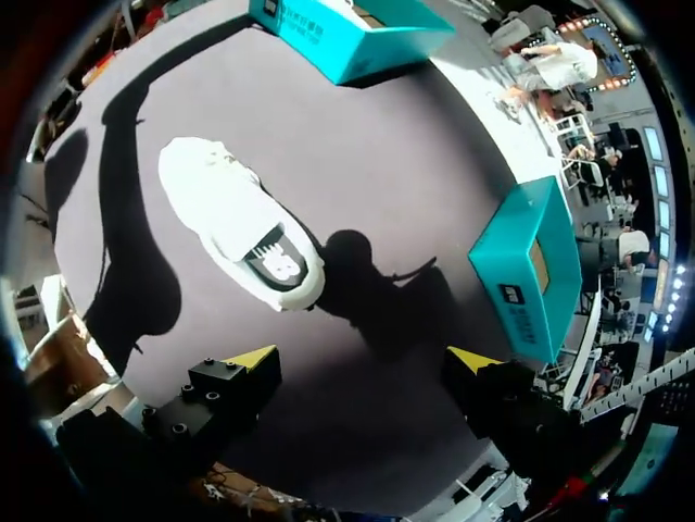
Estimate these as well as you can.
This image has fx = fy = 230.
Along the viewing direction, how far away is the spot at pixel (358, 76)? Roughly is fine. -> The camera is 33cm from the spot at pixel (358, 76).
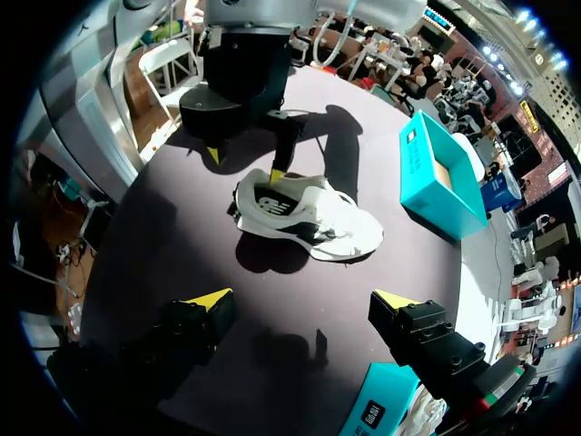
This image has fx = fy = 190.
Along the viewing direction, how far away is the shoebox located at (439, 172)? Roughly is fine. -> The camera is 62cm from the shoebox located at (439, 172).
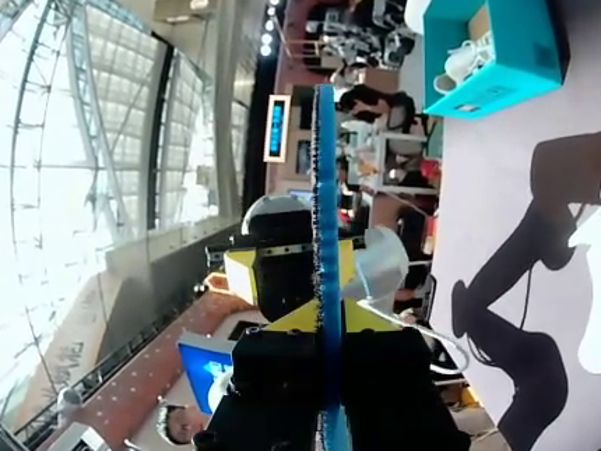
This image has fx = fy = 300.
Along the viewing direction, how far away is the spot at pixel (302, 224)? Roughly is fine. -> The camera is 27cm from the spot at pixel (302, 224).
